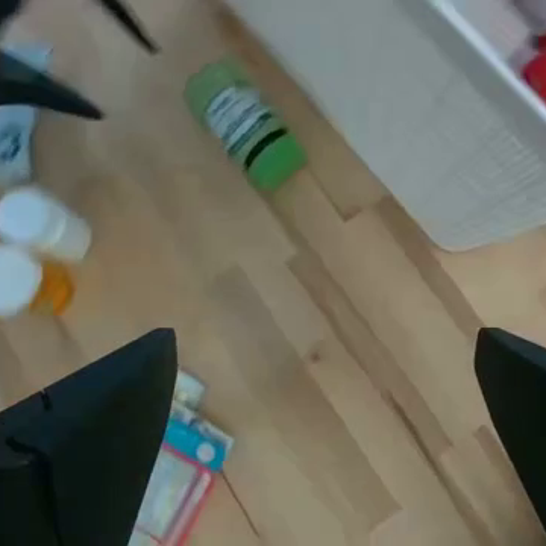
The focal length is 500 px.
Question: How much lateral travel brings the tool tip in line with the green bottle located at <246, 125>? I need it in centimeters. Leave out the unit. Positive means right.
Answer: -4.5

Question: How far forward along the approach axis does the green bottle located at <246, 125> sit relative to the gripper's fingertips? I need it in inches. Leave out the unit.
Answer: 10.4

